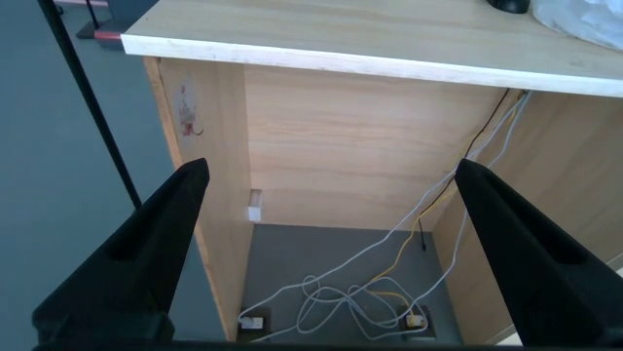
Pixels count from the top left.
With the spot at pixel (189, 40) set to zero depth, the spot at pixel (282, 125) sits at 27.4 in.
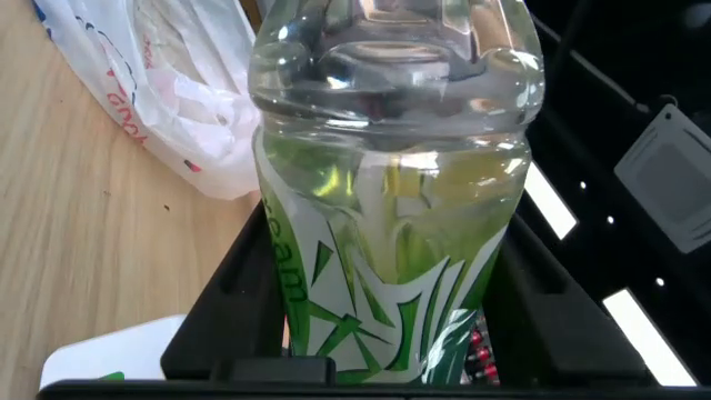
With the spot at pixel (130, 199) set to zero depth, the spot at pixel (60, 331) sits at -3.2 in.
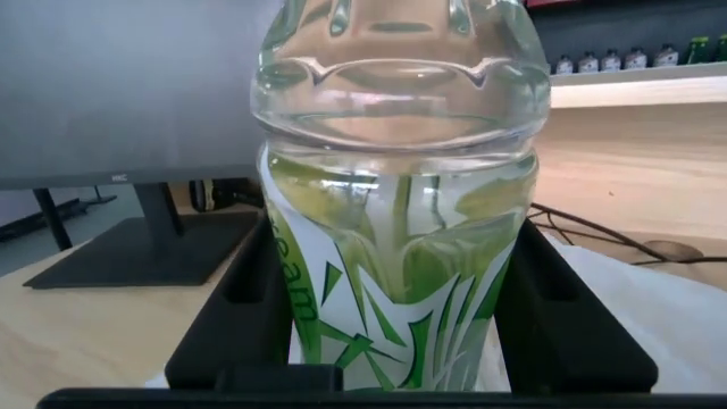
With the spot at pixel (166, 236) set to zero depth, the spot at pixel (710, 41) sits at 35.7 in.
